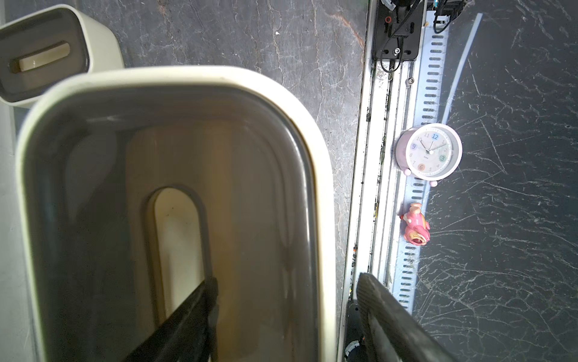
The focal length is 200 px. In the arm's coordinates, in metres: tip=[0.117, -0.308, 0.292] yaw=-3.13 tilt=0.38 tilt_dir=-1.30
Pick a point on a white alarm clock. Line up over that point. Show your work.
White alarm clock: at (428, 148)
Going straight down, the gripper lands at: (304, 185)
Error right in the picture: about 0.202 m
Error up in the picture: about 0.063 m
Picture right, in the arm's axes = (cos(yaw), sin(yaw)) = (cos(-3.13), sin(-3.13)) = (-1.000, -0.012)
Picture up, in the arm's axes = (-sin(yaw), cos(yaw)) = (0.012, -1.000)
Move = error right * picture right + error up * picture up = 0.202 * (-1.000, -0.012) + 0.063 * (0.012, -1.000) = (-0.201, -0.065) m
New position = tip + move = (0.117, -0.308) + (-0.201, -0.065) = (-0.084, -0.373) m
Distance to move = sqrt((-0.201)^2 + (-0.065)^2) = 0.211 m
Lined up before moving (within 0.02 m)? 0.211 >= 0.02, so no
